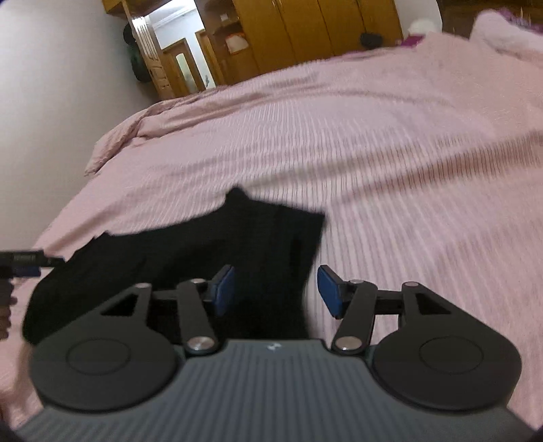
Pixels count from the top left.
Operator: which of the point at (443, 98) and the point at (291, 24) does the camera see from farther away
Robot: The point at (291, 24)
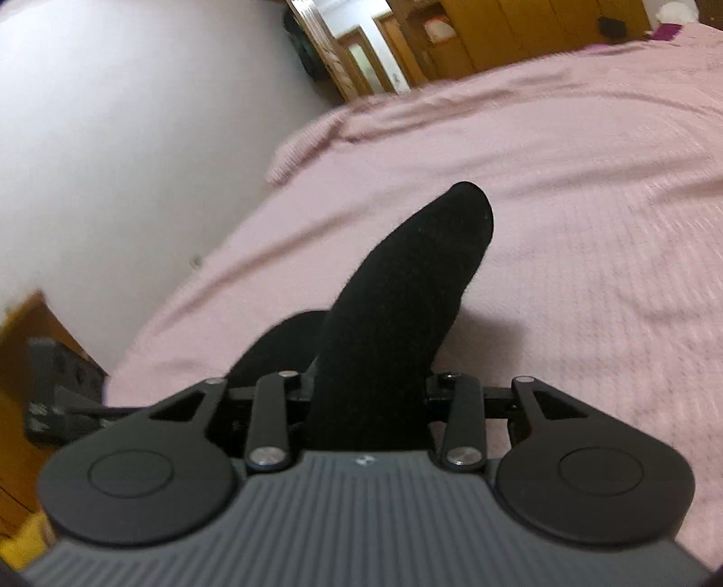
Operator: which of the point at (340, 97) and the point at (169, 192) does the camera see from farther away
Robot: The point at (340, 97)
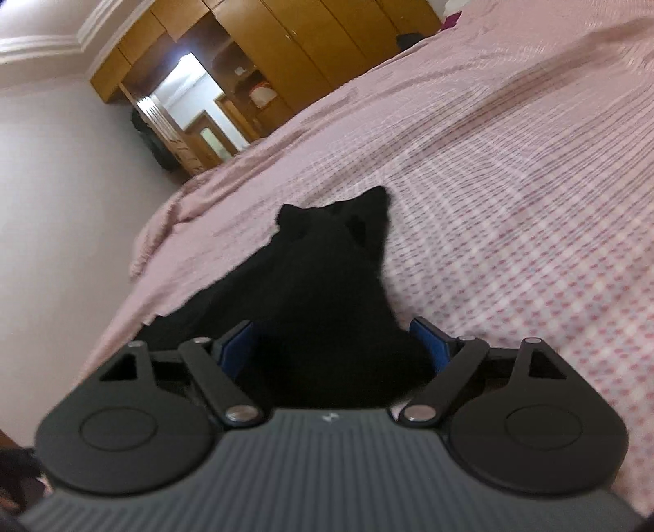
Operator: which of the point at (363, 170) and the point at (282, 182) does the camera see from farther away
Robot: The point at (282, 182)
